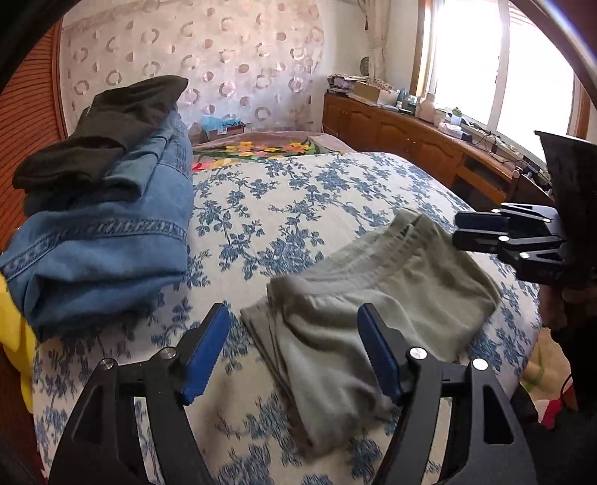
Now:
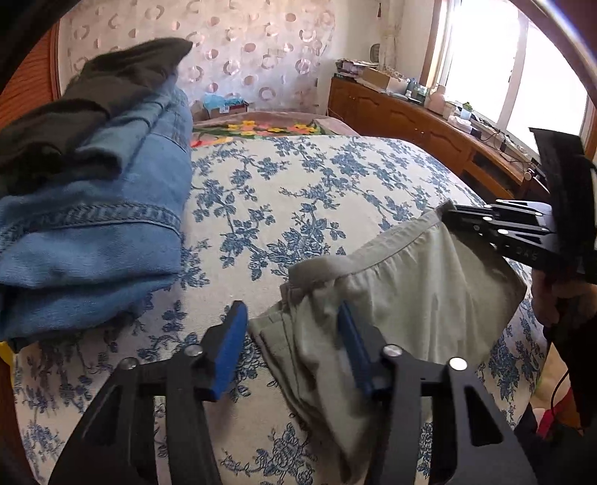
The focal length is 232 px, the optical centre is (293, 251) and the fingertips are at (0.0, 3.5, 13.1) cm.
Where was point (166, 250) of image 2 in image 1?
[176, 255]
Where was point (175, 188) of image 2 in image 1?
[181, 208]
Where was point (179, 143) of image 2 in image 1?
[182, 171]
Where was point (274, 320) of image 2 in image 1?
[261, 309]
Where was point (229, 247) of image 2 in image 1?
[226, 255]
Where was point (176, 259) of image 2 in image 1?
[184, 262]
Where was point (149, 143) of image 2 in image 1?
[158, 172]
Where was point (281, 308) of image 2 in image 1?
[267, 302]
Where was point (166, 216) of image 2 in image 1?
[175, 229]
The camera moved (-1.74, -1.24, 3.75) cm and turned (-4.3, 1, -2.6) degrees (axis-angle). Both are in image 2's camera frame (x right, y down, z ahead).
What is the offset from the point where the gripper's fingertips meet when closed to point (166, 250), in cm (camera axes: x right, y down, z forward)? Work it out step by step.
Same point in image 1: (176, 255)
Lens distortion: significant, but it mostly cancels in the depth
With the camera's turn undone = (176, 255) rotated by (4.3, -1, 2.6) degrees = (171, 232)
Shift in y = 232 - 250 = -18 px
Pixels from centre = 232 - 251 = -19 px
Depth = (focal length * move down - pixels from centre * move ahead) / shift = (232 * (-1.24) - (-19) * 3.75) / (-18) = (-287.68 - (-71.25)) / (-18) = -216.43 / (-18) = 12.0 cm
Right of the camera: about -7.3 cm
Down from the camera: about 0.0 cm
Offset = (right, down, depth) - fingertips = (-7.3, 0.0, 12.0) - (0.0, 3.5, 13.1) = (-7.3, -3.5, -1.1) cm
Between the fingers? no
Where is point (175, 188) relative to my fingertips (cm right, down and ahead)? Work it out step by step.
Same point in image 1: (181, 208)
Lens distortion: too large to triangulate
Estimated depth: about 13.1 cm
Right of the camera: about -7.5 cm
Down from the camera: about -4.1 cm
Offset = (right, down, depth) - fingertips = (-7.5, -4.1, 13.1) - (0.0, 3.5, 13.1) = (-7.5, -7.6, 0.0) cm
Between the fingers? no
